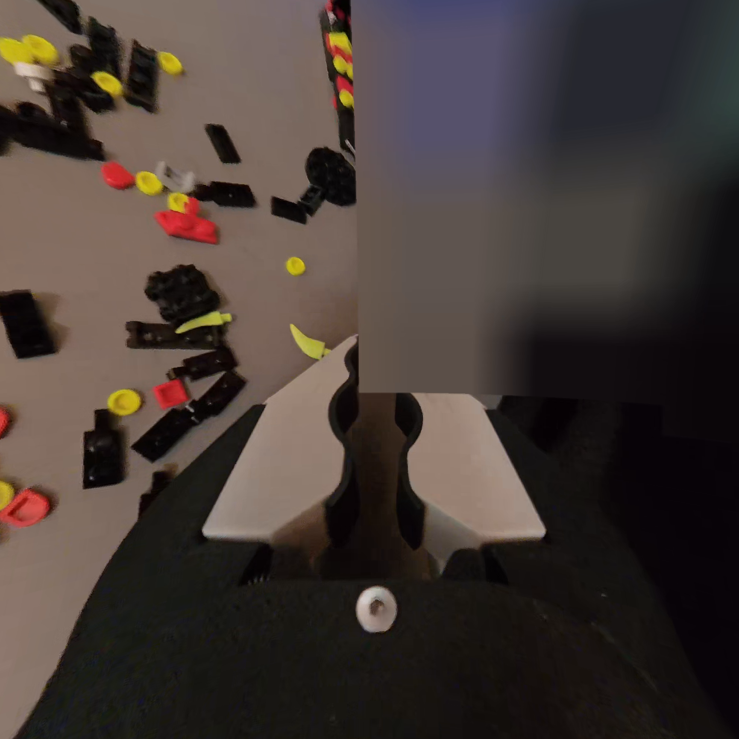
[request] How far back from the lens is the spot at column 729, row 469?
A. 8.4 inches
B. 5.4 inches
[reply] B
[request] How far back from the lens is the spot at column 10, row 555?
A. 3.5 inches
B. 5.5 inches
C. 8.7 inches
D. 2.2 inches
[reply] A
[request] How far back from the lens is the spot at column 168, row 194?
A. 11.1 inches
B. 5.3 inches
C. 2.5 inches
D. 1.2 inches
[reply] B
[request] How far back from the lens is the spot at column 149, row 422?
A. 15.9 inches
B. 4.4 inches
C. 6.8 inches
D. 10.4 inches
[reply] B
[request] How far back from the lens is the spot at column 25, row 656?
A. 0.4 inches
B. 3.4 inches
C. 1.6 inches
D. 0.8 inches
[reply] B
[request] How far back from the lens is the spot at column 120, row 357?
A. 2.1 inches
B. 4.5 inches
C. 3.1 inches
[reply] B
